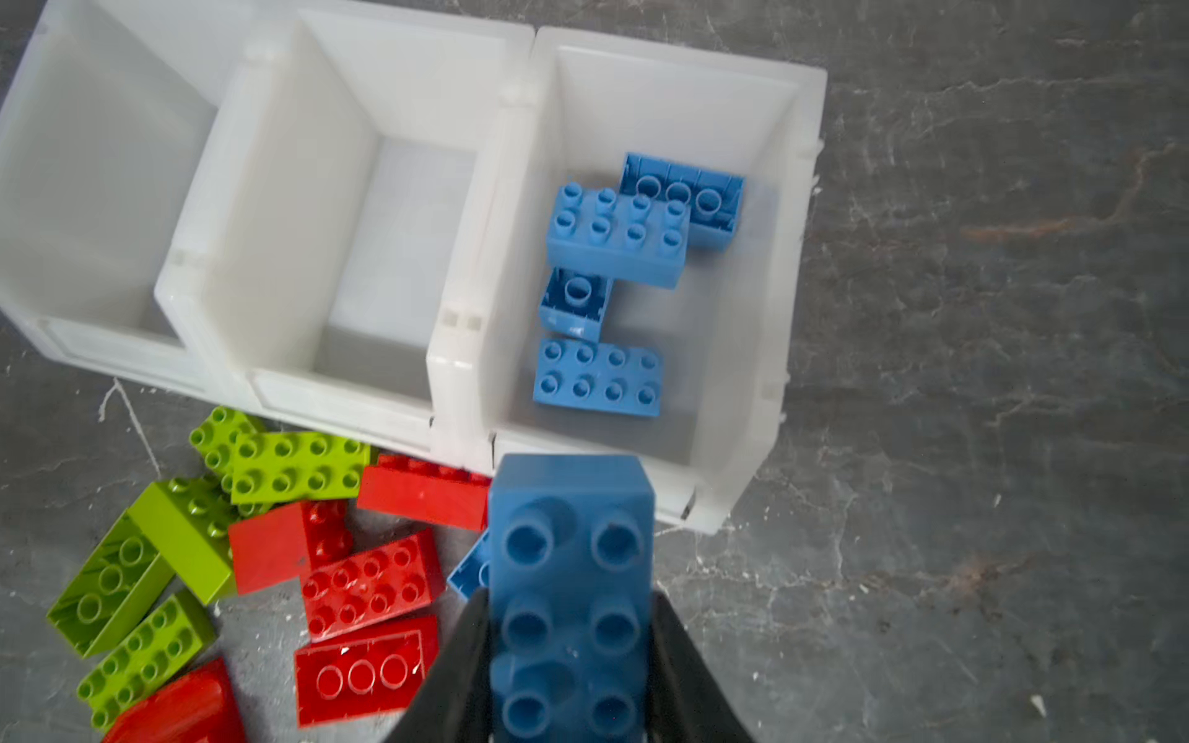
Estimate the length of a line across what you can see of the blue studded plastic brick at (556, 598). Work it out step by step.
Actual span ≈ 2.7 cm
Edge pixels: (490, 598), (649, 598)
Apparent span = 649 − 490 = 159 px
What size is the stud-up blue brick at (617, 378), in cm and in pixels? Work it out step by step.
Actual span ≈ 6.2 cm
Edge pixels: (537, 369), (661, 384)
Apparent span = √((661 − 537)² + (384 − 369)²) = 125 px
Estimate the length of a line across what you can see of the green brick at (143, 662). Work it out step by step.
Actual span ≈ 3.0 cm
Edge pixels: (124, 639), (163, 684)
Apparent span = √((163 − 124)² + (684 − 639)²) = 60 px
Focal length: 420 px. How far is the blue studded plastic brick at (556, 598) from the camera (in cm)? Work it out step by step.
Distance = focal length × actual span ÷ apparent span = 420 × 2.7 ÷ 159 = 7.1 cm
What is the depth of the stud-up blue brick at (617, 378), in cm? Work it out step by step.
Distance = focal length × actual span ÷ apparent span = 420 × 6.2 ÷ 125 = 20.8 cm
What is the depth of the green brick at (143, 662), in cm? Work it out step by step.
Distance = focal length × actual span ÷ apparent span = 420 × 3.0 ÷ 60 = 21.0 cm
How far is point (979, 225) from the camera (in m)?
0.229
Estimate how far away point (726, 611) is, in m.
0.209
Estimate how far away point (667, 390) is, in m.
0.225
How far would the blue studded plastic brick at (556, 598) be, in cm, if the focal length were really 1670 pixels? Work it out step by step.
Distance = focal length × actual span ÷ apparent span = 1670 × 2.7 ÷ 159 = 28.4 cm
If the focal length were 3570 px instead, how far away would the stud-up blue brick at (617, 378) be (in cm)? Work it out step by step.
Distance = focal length × actual span ÷ apparent span = 3570 × 6.2 ÷ 125 = 177.1 cm
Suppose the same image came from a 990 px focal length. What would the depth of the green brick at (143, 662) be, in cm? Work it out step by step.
Distance = focal length × actual span ÷ apparent span = 990 × 3.0 ÷ 60 = 49.5 cm
